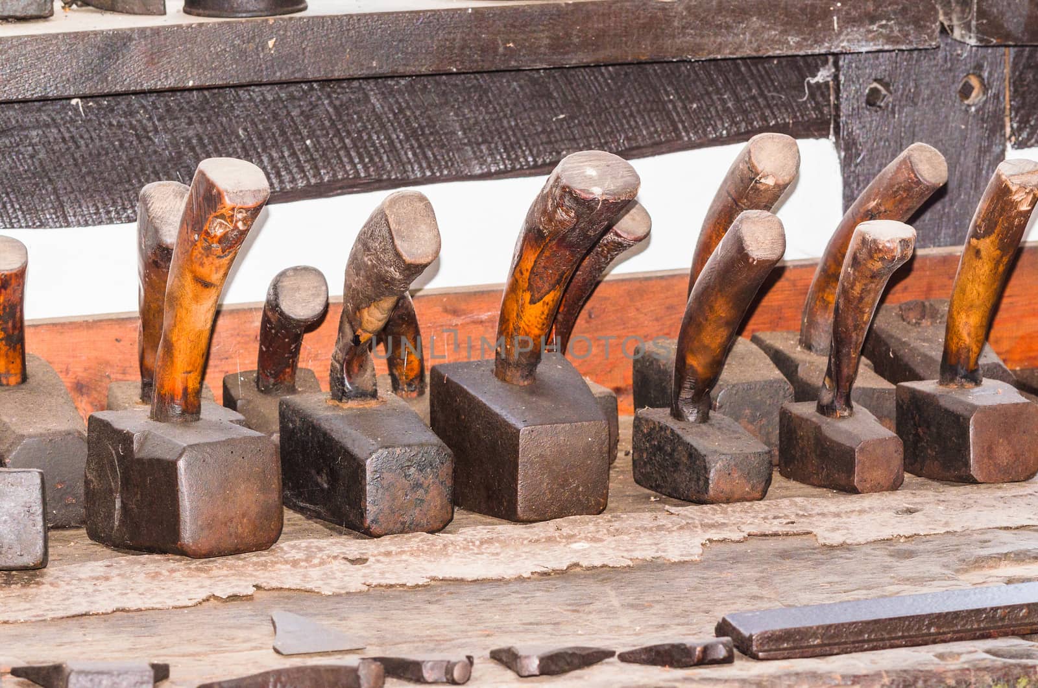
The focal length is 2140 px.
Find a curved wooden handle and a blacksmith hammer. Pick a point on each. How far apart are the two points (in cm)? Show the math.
Curved wooden handle: at (202, 278), depth ≈ 124.5 cm
Blacksmith hammer: at (180, 442), depth ≈ 125.4 cm
Offset in the image plane ≈ 9.6 cm
Depth offset = 125.4 - 124.5 = 0.9 cm
Total distance = √(offset in the image plane² + depth offset²) = √(9.6² + 0.9²) = 9.6 cm
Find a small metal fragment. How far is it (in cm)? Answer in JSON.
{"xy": [549, 660], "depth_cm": 111.9}
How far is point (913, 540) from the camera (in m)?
1.326
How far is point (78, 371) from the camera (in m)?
1.505
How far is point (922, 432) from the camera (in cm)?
143.9
